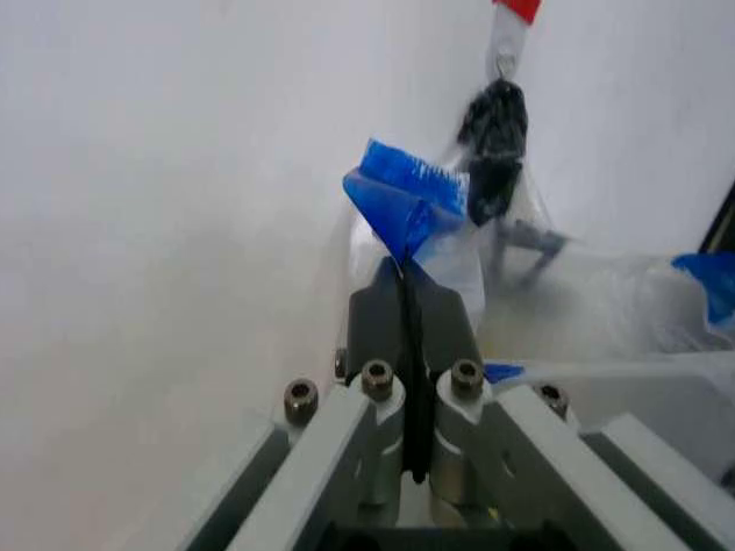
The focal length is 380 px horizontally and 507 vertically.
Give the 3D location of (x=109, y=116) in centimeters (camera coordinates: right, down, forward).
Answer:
(-21.8, -10.1, 31.7)

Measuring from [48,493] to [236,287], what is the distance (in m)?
0.298

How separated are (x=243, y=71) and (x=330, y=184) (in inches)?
4.64

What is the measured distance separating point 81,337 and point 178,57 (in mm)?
238

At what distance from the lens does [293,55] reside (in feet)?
1.126

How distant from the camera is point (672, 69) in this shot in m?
0.491

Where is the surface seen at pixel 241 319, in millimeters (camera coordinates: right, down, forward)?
(-144, 38, 432)

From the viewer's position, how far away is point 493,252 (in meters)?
0.421

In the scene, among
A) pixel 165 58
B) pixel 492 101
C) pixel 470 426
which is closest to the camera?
pixel 470 426

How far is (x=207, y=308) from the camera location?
1.359ft

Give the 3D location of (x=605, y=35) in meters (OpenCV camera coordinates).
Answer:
(0.277, -0.210, 0.439)

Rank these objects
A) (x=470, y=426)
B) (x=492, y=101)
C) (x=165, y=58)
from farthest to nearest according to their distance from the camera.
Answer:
(x=492, y=101) > (x=165, y=58) > (x=470, y=426)

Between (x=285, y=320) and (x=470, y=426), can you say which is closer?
(x=470, y=426)

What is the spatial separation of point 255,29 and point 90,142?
0.520ft

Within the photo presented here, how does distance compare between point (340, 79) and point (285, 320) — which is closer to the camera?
point (340, 79)

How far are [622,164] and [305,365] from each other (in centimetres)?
48.6

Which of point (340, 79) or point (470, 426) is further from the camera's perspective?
point (340, 79)

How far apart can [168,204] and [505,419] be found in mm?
366

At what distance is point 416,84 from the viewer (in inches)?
15.38

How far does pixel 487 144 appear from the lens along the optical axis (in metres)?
0.407

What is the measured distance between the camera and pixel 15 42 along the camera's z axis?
11.03 inches

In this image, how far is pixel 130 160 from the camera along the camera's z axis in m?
0.335

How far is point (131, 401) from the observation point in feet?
1.406
